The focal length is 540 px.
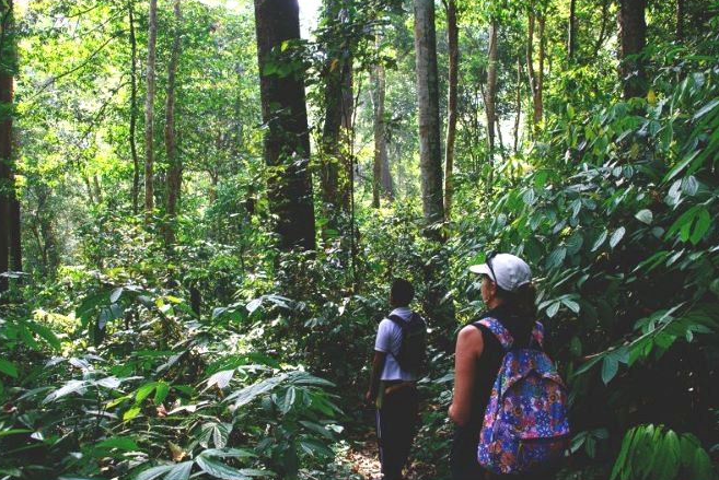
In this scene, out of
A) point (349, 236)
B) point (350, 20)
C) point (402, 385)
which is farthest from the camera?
point (349, 236)

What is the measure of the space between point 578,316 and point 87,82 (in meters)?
16.9

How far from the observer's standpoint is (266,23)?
6.30 meters

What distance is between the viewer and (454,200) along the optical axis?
55.9 ft

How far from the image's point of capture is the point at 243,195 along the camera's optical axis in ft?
21.5

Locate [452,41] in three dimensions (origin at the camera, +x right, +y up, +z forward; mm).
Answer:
(2422, 5178, 14211)

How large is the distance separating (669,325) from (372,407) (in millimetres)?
4861

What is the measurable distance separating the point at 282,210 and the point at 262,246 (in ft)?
2.67

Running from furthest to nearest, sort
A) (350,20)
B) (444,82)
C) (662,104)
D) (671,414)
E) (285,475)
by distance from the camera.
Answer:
(444,82) → (350,20) → (662,104) → (671,414) → (285,475)

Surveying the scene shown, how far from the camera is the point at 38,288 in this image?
1327 centimetres

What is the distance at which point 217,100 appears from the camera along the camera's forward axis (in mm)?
19695

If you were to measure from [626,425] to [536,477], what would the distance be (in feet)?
1.97

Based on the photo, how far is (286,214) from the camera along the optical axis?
6461 mm

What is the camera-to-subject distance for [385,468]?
481cm

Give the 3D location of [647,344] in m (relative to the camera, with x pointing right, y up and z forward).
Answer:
(1.08, -0.40, 2.01)

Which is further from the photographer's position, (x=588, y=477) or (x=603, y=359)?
(x=588, y=477)

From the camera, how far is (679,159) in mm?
2691

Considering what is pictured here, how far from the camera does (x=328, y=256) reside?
6711 mm

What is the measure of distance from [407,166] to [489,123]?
24.5 m

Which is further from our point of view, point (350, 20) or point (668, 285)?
point (350, 20)

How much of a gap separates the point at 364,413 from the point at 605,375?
4.72 metres

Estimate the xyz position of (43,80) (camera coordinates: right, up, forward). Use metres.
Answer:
(-19.76, 9.96, 33.91)

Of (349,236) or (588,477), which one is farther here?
(349,236)
